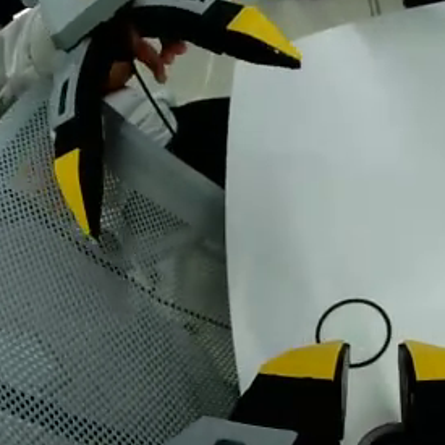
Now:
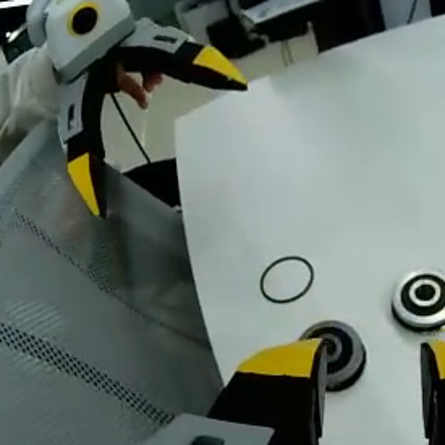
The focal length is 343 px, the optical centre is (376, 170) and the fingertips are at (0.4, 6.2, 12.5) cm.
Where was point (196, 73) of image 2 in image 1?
[230, 41]
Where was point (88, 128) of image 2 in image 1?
[82, 113]
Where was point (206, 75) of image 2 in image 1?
[243, 43]
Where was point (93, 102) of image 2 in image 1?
[94, 77]
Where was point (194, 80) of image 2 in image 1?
[228, 50]
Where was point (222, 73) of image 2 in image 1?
[264, 41]
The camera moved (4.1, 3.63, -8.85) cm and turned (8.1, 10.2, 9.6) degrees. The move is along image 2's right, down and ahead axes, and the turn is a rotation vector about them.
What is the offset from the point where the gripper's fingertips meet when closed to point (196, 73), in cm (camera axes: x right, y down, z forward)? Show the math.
Match in image 1: (230, 41)
Lens distortion: too large to triangulate
Estimated depth: about 22.3 cm
Right of the camera: about -13.4 cm
Down from the camera: about -7.2 cm
From the fingertips = (right, down, depth) - fingertips = (-13.4, -7.2, 22.3) - (0.4, 6.2, 12.5) = (-13.8, -13.4, 9.8) cm
Between the fingers? no
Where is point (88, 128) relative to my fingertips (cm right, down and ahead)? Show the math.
Match in image 1: (82, 113)
Lens distortion: large, but it has little effect on this depth
With the camera's turn undone = (82, 113) rotated by (-8.1, -10.2, -9.6) degrees = (-45, 221)
Shift in x = -45 - 88 = -133 px
Pixels from centre = -45 - 376 = -421 px
Depth = (focal length * move right - pixels from centre * move ahead) / shift = (343 * 4.1 - (-421) * (-8.85)) / (-133) = (1406.3 - 3725.85) / (-133) = -2319.55 / (-133) = 17.4 cm
Right of the camera: about -20.0 cm
Down from the camera: about -2.9 cm
From the fingertips = (right, down, depth) - fingertips = (-20.0, -2.9, 17.4) - (0.4, 6.2, 12.5) = (-20.4, -9.1, 4.9) cm
Between the fingers? no
